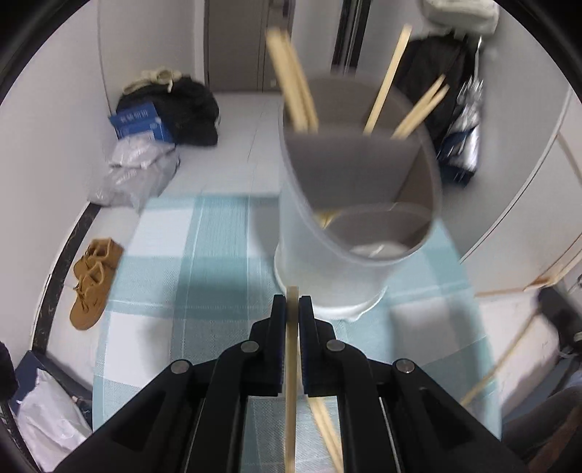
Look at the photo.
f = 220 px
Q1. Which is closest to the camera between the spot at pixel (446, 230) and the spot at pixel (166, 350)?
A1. The spot at pixel (166, 350).

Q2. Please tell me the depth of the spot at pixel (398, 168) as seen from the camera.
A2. Approx. 0.160m.

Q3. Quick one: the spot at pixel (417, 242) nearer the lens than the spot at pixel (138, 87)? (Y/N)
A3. Y.

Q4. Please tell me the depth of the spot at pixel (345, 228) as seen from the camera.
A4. Approx. 0.136m.

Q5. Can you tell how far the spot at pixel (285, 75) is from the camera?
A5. Approx. 0.109m.

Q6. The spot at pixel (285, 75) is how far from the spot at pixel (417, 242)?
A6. Approx. 0.139m.

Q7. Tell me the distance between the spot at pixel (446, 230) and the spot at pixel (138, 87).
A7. Approx. 1.408m.

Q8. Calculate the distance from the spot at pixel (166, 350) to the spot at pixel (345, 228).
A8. Approx. 0.185m.

